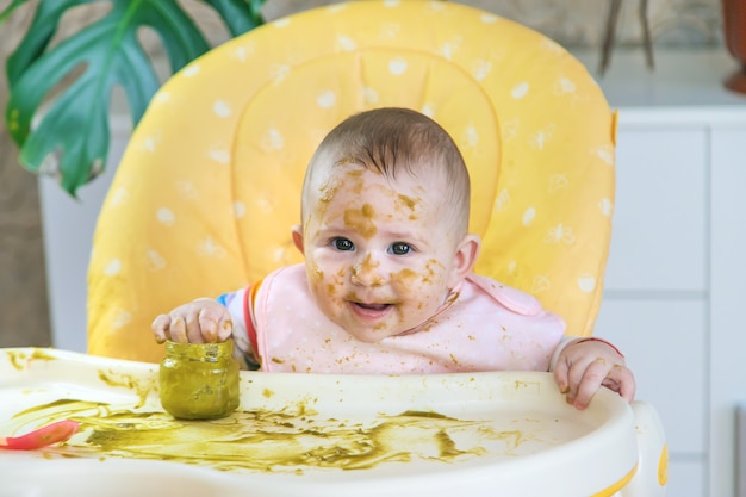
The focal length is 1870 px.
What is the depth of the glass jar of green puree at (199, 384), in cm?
129.2
